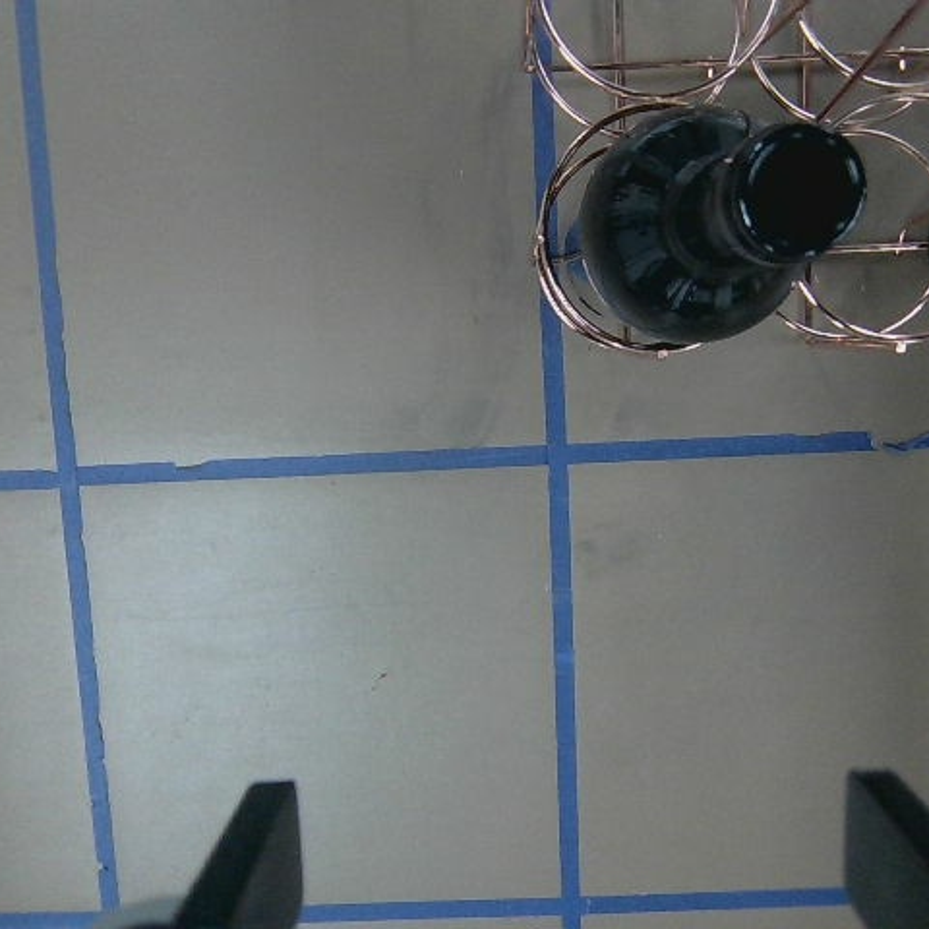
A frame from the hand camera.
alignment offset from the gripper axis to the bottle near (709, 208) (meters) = right by 0.036, up by 0.113
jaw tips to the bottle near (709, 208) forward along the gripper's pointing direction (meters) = 0.056
